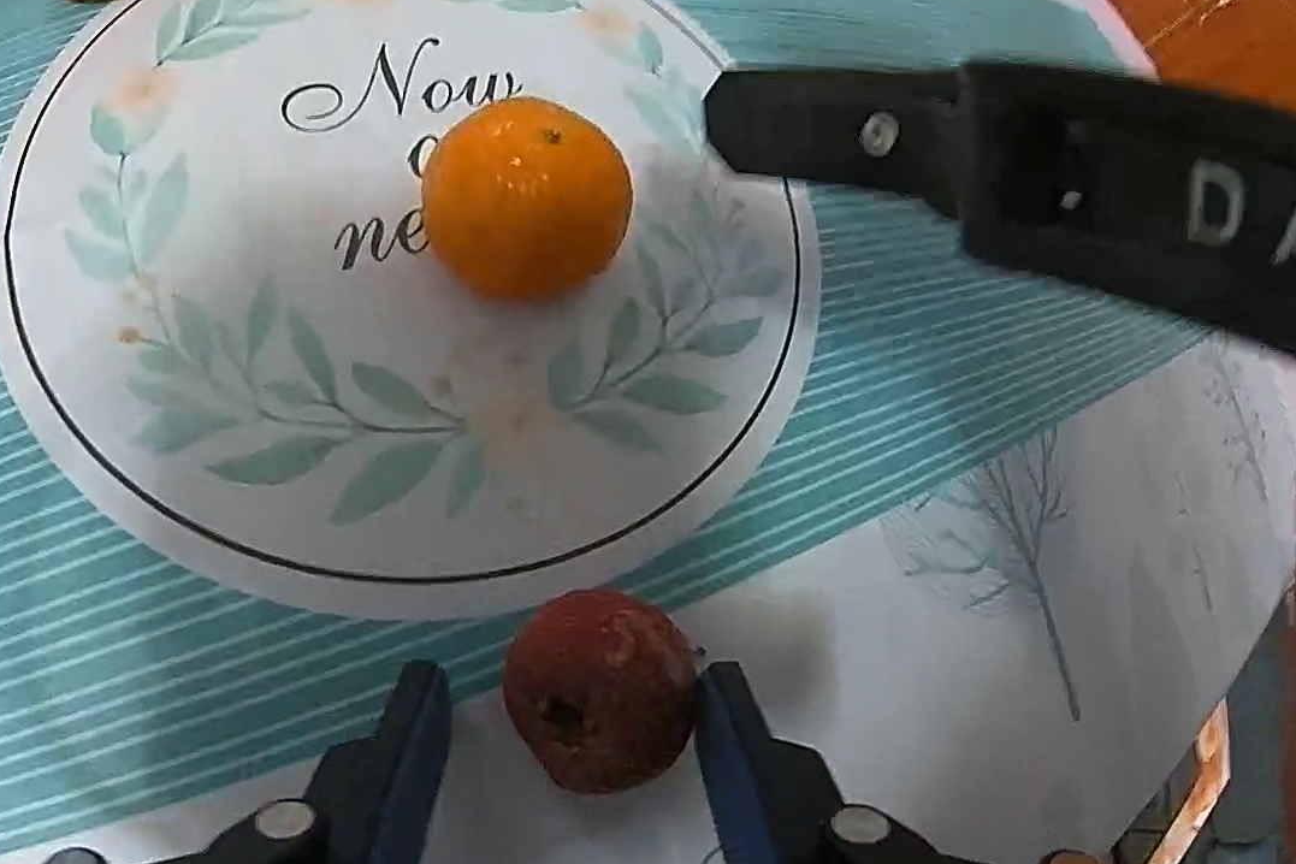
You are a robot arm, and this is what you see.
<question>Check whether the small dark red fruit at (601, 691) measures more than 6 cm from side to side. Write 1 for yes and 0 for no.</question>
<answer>0</answer>
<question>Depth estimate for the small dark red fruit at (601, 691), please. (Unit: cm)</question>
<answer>10.9 cm.</answer>
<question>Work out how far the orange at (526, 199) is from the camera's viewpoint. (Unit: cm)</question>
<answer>12.2 cm.</answer>
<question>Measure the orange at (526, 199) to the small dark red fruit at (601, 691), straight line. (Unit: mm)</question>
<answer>83 mm.</answer>
